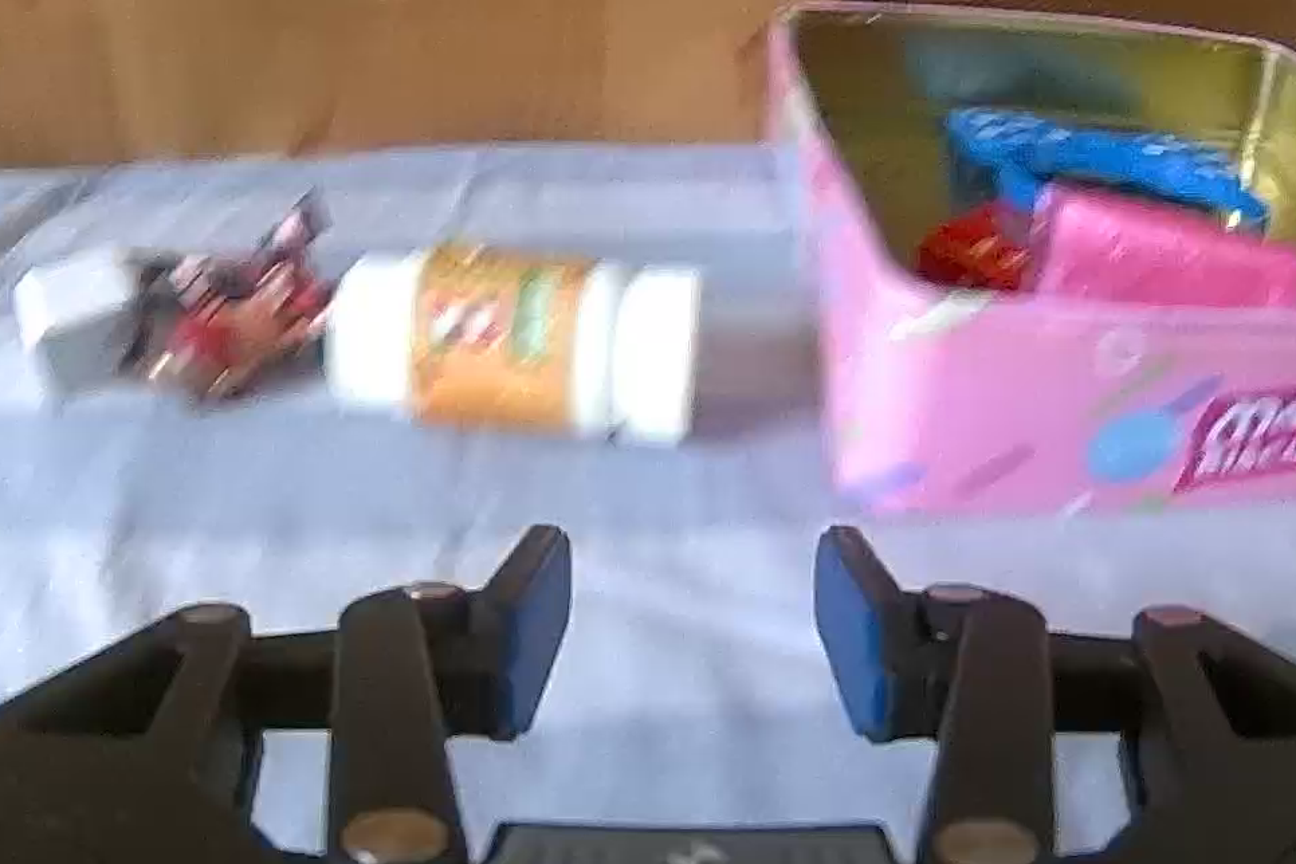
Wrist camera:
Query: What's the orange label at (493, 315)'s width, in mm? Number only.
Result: 45
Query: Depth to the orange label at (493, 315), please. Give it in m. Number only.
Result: 0.273
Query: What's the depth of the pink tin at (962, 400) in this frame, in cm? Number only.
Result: 24.9
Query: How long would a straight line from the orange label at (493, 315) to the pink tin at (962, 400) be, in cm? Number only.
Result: 12.8
